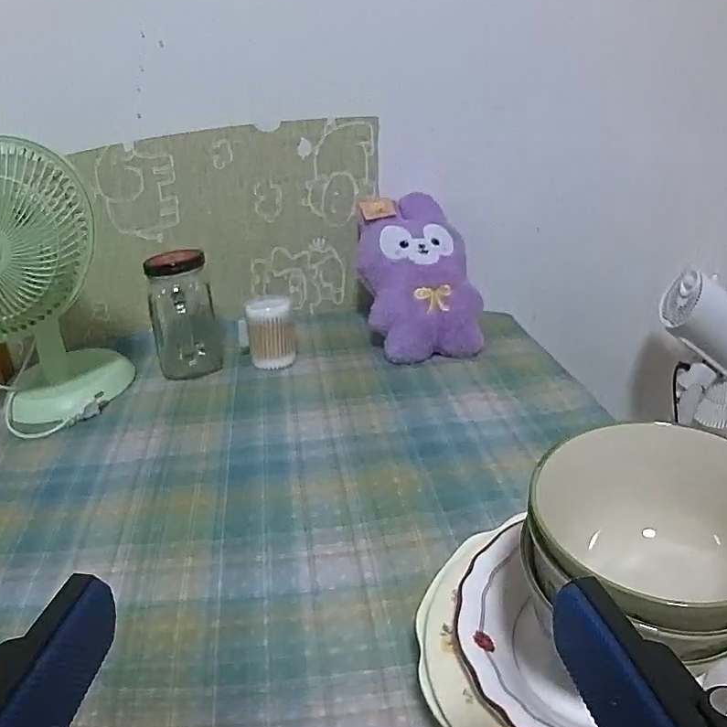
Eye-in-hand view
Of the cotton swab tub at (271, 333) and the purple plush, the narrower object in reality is the cotton swab tub.
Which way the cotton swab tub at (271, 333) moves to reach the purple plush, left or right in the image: right.
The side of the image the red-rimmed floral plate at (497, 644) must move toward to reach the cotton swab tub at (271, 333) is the left.
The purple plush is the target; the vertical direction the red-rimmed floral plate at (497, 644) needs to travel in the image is up.
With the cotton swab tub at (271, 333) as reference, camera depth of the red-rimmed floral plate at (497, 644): closer.
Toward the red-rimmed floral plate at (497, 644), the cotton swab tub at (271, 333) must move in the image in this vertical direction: down.
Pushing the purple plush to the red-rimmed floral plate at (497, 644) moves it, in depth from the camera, closer
